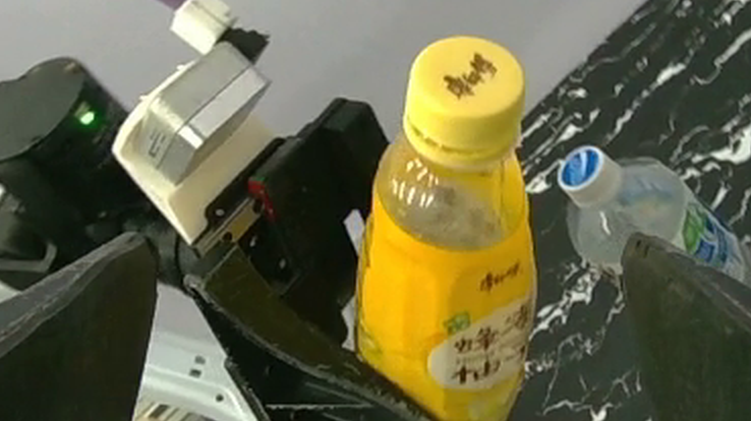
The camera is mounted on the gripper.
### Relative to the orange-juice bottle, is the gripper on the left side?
Yes

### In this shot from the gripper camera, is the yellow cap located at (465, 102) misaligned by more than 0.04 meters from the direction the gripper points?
No

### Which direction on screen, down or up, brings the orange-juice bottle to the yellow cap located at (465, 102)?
Up

